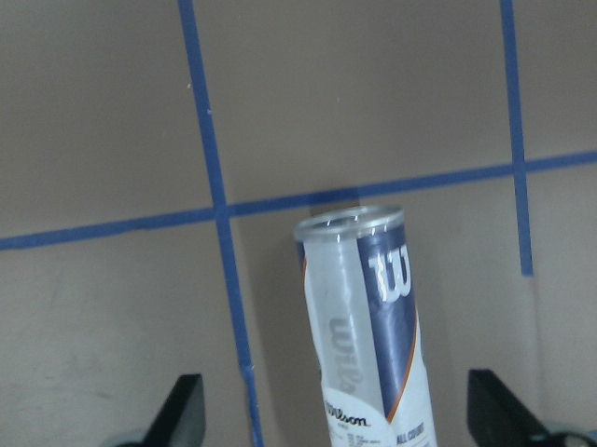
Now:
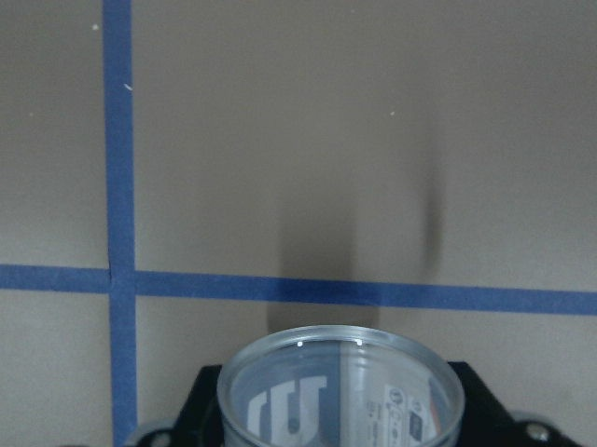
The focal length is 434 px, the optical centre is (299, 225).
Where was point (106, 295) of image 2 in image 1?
[214, 221]
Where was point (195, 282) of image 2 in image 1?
[259, 205]
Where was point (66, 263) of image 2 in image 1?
[191, 207]
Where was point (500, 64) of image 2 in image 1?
[389, 66]
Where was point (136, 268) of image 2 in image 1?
[227, 204]
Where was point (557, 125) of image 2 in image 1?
[424, 91]
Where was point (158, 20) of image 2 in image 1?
[218, 76]
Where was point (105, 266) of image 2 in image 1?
[211, 206]
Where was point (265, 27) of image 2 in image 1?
[271, 70]
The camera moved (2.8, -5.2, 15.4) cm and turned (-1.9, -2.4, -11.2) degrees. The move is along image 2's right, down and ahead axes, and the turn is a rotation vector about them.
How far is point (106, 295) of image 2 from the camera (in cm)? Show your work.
Same point in image 1: (214, 221)
Lens distortion: small
With the camera's turn undone = (214, 221) rotated by (1.9, 2.4, 11.2) degrees = (236, 192)
Parallax in x = 236 - 106 = 130 px
Pixels from centre = 236 - 299 = -63 px
Depth = (focal length · move right - pixels from centre · move ahead) / parallax = (434 · 2.8 - (-63) · 15.4) / 130 = (1215.2 - (-970.2)) / 130 = 2185.4 / 130 = 16.8 cm
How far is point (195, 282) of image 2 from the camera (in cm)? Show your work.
Same point in image 1: (259, 205)
Lens distortion: small
With the camera's turn undone = (259, 205) rotated by (1.9, 2.4, 11.2) degrees = (283, 185)
Parallax in y = 185 - 282 = -97 px
Pixels from centre = 185 - 225 = -40 px
Depth = (focal length · move down - pixels from centre · move ahead) / parallax = (434 · (-5.2) - (-40) · 15.4) / (-97) = (-2256.8 - (-616)) / (-97) = -1640.8 / (-97) = 16.9 cm
